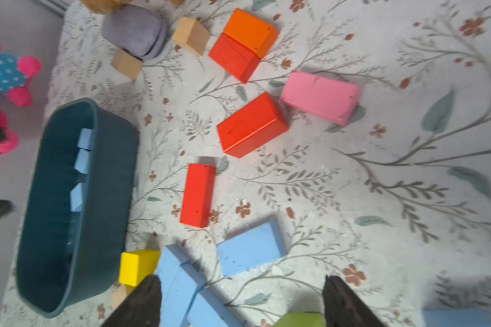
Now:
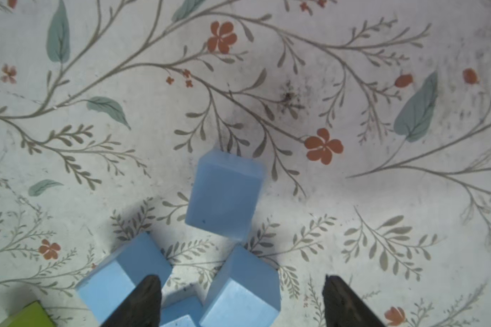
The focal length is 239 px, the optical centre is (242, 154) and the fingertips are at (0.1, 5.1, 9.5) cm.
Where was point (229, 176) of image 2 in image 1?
out of view
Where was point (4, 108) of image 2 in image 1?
[362, 152]
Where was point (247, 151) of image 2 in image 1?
out of view
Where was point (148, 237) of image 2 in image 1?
[486, 317]
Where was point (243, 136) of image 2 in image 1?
out of view
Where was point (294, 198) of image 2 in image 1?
out of view
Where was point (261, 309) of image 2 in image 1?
out of view
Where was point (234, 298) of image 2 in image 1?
out of view
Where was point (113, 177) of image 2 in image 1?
[455, 240]
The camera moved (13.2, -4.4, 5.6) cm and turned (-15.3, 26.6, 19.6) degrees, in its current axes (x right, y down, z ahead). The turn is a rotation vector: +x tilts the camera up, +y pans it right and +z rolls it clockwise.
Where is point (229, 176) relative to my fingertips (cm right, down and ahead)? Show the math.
Same point in image 1: out of view, so can't triangulate
Depth by eye: about 10.7 cm
Right of the camera = (x - centre x) * depth / focal length = (229 - 242) * 10.7 / 239 = -0.6 cm
Down from the camera = (y - centre y) * depth / focal length = (176 - 154) * 10.7 / 239 = 1.0 cm
Offset = (right, down, depth) - fingertips = (-0.6, 1.0, 10.7) - (0.1, 5.1, 9.5) = (-0.7, -4.1, 1.2) cm
Between the fingers? no
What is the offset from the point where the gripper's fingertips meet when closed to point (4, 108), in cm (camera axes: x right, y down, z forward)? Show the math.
Same point in image 1: (362, 152)
Lens distortion: small
Without the rotation = (362, 152) rotated by (15.3, -26.6, -19.6) degrees = (229, 70)
Disparity in x = 229 - 4 = 225 px
Pixels from centre = 229 - 242 = -13 px
Depth = (focal length * move right - pixels from centre * move ahead) / disparity = (239 * 13.2 - (-13) * 5.6) / 225 = (3154.8 - (-72.8)) / 225 = 3227.6 / 225 = 14.3 cm
Right of the camera: about -14.3 cm
Down from the camera: about -2.6 cm
Offset = (right, down, depth) - fingertips = (-14.3, -2.6, 14.3) - (0.1, 5.1, 9.5) = (-14.4, -7.7, 4.8) cm
Between the fingers? no
